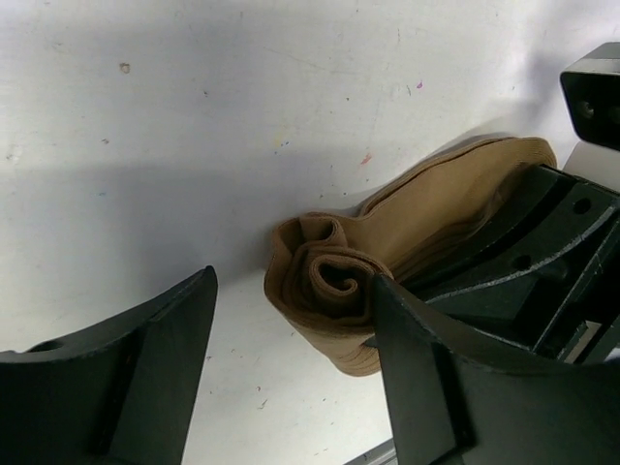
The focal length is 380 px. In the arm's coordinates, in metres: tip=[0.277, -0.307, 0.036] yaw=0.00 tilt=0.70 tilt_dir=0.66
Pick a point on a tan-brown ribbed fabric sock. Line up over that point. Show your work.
Tan-brown ribbed fabric sock: pixel (327, 254)
Going straight down, the gripper lands at: (273, 261)
Gap right in the image ≈ 0.019 m
Gap up in the image ≈ 0.004 m
Image right, in the arm's axes = (cos(yaw), sin(yaw)) = (cos(0.00), sin(0.00)) = (1.000, 0.000)
Image up, in the arm's axes = (-sin(yaw), cos(yaw)) = (0.000, 1.000)
Move = gap right × image right + gap up × image up = 0.019 × (1.000, 0.000) + 0.004 × (0.000, 1.000) = (0.019, 0.004) m
Goal = tip + move = (0.277, -0.307) + (0.019, 0.004) = (0.296, -0.303) m
Distance to move = √(0.019² + 0.004²) = 0.019 m
Lined up already (within 0.02 m)? 0.019 < 0.02, so yes
